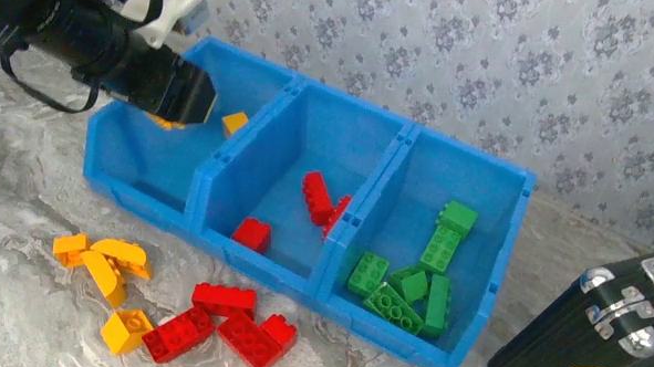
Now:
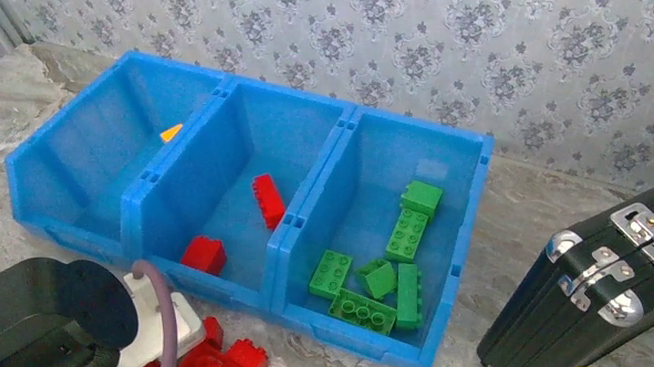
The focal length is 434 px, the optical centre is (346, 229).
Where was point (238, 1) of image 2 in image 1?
[318, 6]
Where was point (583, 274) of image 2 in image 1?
[611, 307]
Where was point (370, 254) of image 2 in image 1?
[404, 262]
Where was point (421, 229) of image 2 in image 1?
[453, 246]
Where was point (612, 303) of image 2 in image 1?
[632, 336]
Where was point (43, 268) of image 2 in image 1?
moved
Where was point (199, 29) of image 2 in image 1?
[274, 24]
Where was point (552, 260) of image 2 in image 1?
[584, 290]
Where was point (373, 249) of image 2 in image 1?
[408, 257]
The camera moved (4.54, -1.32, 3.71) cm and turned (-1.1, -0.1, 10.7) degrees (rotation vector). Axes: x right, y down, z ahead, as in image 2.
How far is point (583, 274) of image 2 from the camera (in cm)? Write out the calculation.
Match in image 1: (611, 307)
Lens distortion: small
Without the rotation = (611, 307) rotated by (1.1, 0.1, -10.7) degrees = (621, 248)
Shift in x = 621 - 583 = 38 px
Pixels from centre = 621 - 346 = 275 px
Depth = (focal length * move right - pixels from centre * move ahead) / shift = (434 * 4.54 - 275 * 3.71) / 38 = (1970.36 - 1020.25) / 38 = 950.11 / 38 = 25.0 cm
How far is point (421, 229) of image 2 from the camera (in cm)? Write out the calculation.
Match in image 1: (453, 246)
Lens distortion: small
Without the rotation = (453, 246) rotated by (1.1, 0.1, -10.7) degrees = (454, 217)
Shift in x = 454 - 421 = 33 px
Pixels from centre = 454 - 346 = 108 px
Depth = (focal length * move right - pixels from centre * move ahead) / shift = (434 * 4.54 - 108 * 3.71) / 33 = (1970.36 - 400.68) / 33 = 1569.68 / 33 = 47.6 cm
